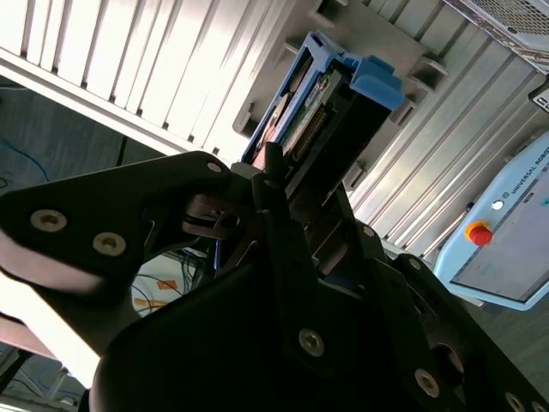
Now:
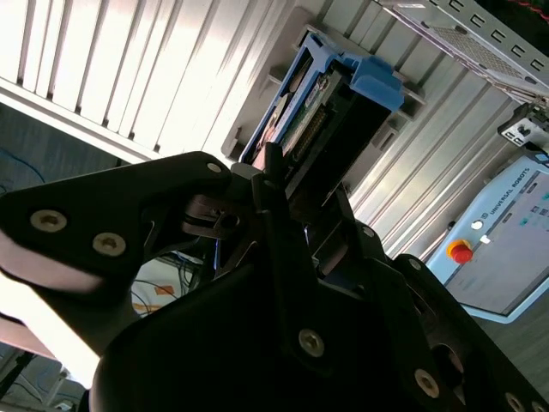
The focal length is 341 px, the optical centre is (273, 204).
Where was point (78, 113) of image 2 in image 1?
[84, 88]
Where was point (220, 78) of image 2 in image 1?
[233, 50]
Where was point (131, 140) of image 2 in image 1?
[139, 116]
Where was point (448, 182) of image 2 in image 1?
[465, 163]
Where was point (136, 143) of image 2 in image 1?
[144, 120]
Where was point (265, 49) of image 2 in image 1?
[280, 18]
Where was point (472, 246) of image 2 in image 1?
[491, 228]
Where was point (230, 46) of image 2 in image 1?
[243, 15]
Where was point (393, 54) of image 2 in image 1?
[414, 23]
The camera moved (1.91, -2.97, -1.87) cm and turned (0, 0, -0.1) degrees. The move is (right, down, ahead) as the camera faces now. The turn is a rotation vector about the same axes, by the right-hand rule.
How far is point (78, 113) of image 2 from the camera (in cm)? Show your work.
Match in image 1: (84, 88)
Lens distortion: small
Without the rotation = (84, 88) rotated by (0, 0, 0.1) degrees = (84, 88)
Disparity in y = 88 - 113 = -25 px
Pixels from centre = 88 - 204 = -116 px
Depth = (focal length × move down - pixels from centre × move ahead) / disparity = (341 × (-2.97) - (-116) × (-1.87)) / (-25) = (-1012.77 - 216.92) / (-25) = -1229.69 / (-25) = 49.2 cm
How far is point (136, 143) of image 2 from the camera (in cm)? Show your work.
Match in image 1: (144, 120)
Lens distortion: small
Without the rotation = (144, 120) rotated by (0, 0, 0.1) degrees = (144, 120)
Disparity in y = 120 - 143 = -23 px
Pixels from centre = 120 - 204 = -84 px
Depth = (focal length × move down - pixels from centre × move ahead) / disparity = (341 × (-2.97) - (-84) × (-1.87)) / (-23) = (-1012.77 - 157.08) / (-23) = -1169.85 / (-23) = 50.9 cm
